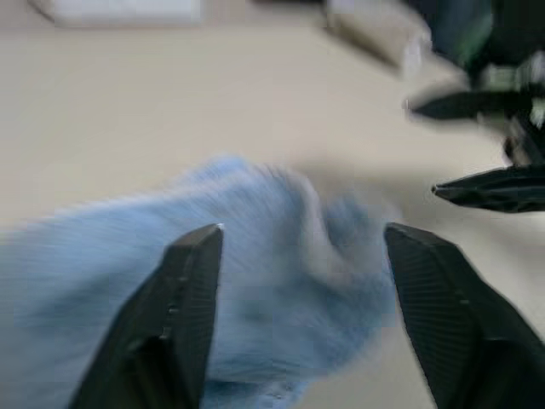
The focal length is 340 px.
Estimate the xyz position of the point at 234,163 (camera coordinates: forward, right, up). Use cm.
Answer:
(20.0, -2.2, 2.5)

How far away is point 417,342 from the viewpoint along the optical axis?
3.24 inches

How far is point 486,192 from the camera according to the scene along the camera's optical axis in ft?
0.518

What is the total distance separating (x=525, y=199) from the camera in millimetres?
160

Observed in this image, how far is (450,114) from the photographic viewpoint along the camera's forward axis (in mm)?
210

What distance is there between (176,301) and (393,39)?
1.781 ft

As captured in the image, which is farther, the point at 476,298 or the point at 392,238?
the point at 392,238

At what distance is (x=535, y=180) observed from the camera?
0.510 feet

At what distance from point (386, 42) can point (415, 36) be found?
2.13 inches

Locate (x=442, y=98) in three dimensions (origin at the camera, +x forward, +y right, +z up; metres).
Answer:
(0.204, 0.104, 0.066)

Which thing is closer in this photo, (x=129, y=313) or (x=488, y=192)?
(x=129, y=313)

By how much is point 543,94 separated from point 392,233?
0.157 metres

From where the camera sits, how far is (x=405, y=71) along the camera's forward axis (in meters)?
0.510

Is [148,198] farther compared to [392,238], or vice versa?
[148,198]

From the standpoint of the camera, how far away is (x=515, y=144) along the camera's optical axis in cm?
19.8

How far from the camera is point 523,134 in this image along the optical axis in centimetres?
18.9

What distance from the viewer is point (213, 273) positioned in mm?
92

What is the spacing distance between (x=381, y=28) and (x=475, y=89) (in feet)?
1.204

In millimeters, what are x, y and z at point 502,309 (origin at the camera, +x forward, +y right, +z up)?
(64, 44, -20)

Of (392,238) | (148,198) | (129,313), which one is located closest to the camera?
(129,313)

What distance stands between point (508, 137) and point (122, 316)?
235 mm

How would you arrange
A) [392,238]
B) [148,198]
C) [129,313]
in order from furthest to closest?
[148,198]
[392,238]
[129,313]
